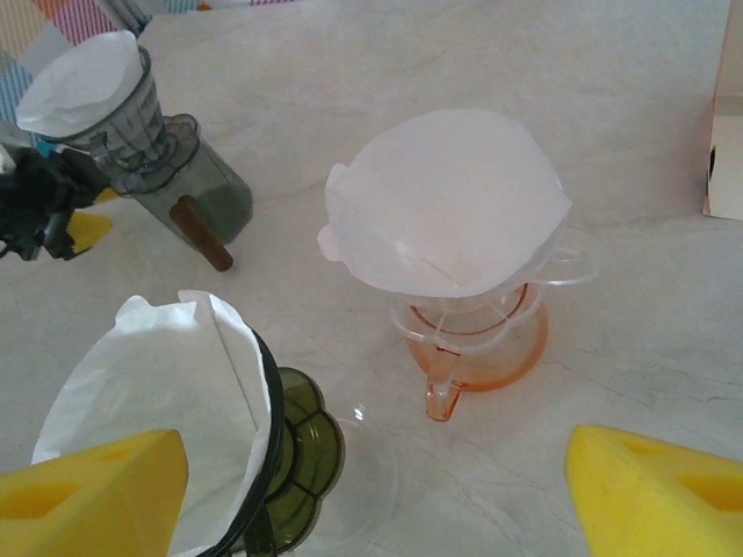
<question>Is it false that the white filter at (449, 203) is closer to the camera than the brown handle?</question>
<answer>no</answer>
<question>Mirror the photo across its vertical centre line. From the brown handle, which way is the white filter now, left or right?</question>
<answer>left</answer>
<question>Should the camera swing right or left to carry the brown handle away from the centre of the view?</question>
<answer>right</answer>
